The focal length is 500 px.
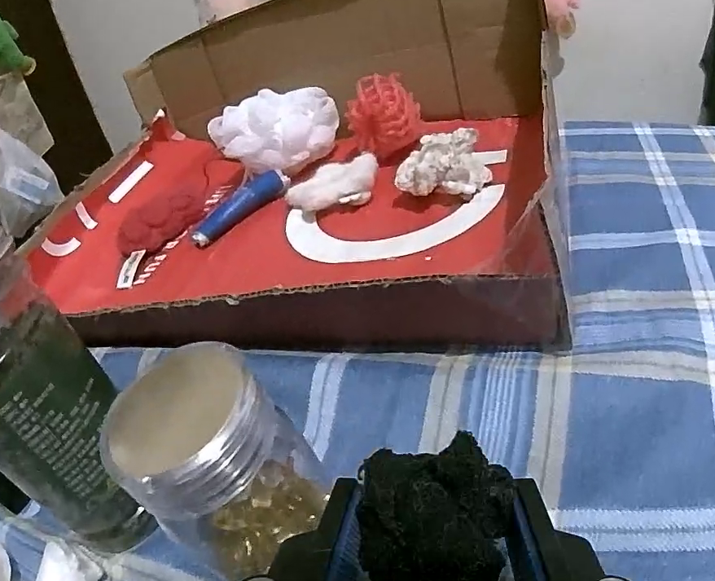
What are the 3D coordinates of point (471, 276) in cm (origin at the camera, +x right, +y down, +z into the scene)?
(3.6, -0.5, 15.9)

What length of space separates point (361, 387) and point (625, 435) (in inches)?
3.81

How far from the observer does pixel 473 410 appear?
0.167 meters

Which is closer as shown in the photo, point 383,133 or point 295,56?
point 383,133

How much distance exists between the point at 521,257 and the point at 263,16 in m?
0.347

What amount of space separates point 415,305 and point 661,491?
10.3 centimetres

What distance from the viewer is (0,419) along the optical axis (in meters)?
0.125

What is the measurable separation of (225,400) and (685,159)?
314mm

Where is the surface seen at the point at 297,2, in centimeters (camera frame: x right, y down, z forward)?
(-5.6, -23.8, 36.4)

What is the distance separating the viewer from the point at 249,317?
20.3 centimetres

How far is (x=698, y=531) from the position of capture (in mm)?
105

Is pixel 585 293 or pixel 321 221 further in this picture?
pixel 321 221

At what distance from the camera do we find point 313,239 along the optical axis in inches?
11.66

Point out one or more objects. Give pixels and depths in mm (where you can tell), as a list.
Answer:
- black fuzzy pom-pom (431, 521): 88 mm
- red mesh pouf (385, 111)
- blue rolled cloth (240, 204): 341 mm
- cardboard box (354, 327): 192 mm
- red fuzzy ball (160, 217): 358 mm
- white mesh bath pouf (278, 127)

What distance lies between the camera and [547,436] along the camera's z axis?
14.9cm

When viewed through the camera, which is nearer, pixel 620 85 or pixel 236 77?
pixel 236 77

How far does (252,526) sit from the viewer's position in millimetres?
102

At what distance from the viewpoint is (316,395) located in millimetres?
191
